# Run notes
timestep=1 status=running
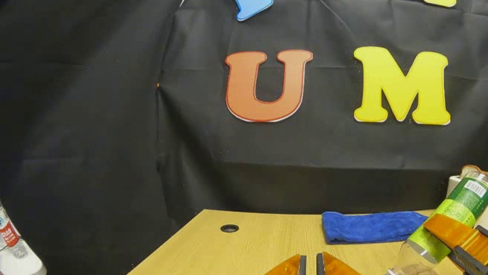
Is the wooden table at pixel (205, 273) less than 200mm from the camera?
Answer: No.
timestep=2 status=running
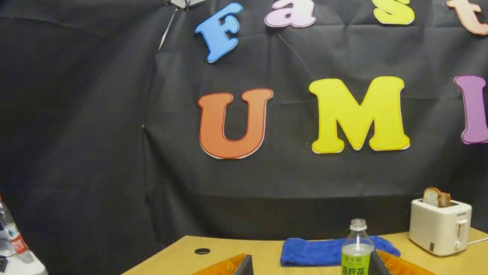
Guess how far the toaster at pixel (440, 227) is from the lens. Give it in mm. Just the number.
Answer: 399
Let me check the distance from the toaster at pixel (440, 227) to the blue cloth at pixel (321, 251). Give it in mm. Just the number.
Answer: 343
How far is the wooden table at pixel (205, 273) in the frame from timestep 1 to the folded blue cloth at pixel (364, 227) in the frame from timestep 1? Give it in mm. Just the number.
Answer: 426
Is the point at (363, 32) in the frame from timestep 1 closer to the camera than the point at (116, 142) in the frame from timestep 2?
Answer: Yes.
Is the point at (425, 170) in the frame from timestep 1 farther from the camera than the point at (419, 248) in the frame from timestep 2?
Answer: Yes.
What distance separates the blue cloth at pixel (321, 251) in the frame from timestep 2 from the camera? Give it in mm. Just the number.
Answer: 577
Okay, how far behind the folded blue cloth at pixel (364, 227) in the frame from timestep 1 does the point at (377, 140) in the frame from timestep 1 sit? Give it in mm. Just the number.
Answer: 124
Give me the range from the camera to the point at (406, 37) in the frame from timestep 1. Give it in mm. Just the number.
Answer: 631
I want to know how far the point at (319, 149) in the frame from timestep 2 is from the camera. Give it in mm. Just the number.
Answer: 764
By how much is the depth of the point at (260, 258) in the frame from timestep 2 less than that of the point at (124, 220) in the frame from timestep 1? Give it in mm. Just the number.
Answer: 93
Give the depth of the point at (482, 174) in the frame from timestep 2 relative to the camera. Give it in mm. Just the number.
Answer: 501
